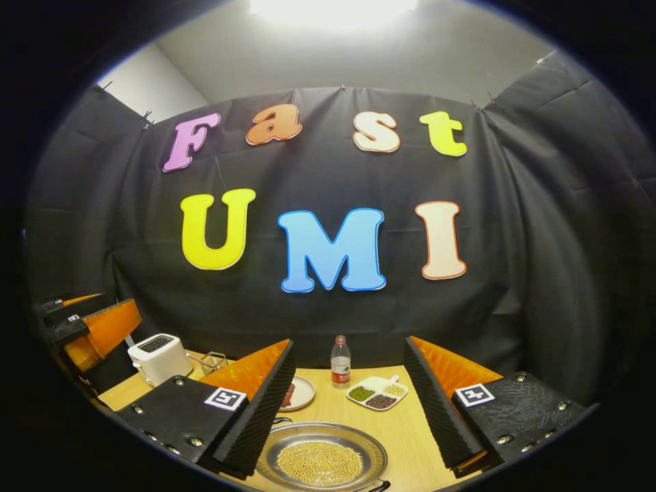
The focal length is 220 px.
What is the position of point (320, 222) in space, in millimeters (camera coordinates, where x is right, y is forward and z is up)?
(-26, 698, 86)

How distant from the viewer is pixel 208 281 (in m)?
0.683

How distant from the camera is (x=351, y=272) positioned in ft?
2.232

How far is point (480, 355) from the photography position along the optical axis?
58.1 centimetres

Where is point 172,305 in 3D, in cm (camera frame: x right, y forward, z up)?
(-60.5, 65.2, -25.2)

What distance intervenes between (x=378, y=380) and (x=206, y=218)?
0.856 m

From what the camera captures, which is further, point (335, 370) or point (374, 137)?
point (374, 137)

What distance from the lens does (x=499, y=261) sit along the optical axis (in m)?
0.620

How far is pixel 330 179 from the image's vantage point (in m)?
0.707

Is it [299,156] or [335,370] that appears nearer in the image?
[335,370]

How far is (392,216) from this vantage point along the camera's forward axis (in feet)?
2.261

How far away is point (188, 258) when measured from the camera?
26.43 inches

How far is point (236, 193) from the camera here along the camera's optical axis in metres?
0.704

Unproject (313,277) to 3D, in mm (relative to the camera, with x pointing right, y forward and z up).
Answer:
(-46, 693, -113)

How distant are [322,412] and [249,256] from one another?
1.955 feet

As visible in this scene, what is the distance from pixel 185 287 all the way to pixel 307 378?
0.570m

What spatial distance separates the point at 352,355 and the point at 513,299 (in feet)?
2.062

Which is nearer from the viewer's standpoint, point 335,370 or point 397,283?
point 335,370

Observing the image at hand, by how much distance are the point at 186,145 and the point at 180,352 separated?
0.918 meters

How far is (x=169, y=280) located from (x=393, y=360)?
901 mm

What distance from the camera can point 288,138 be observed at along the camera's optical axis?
0.725m
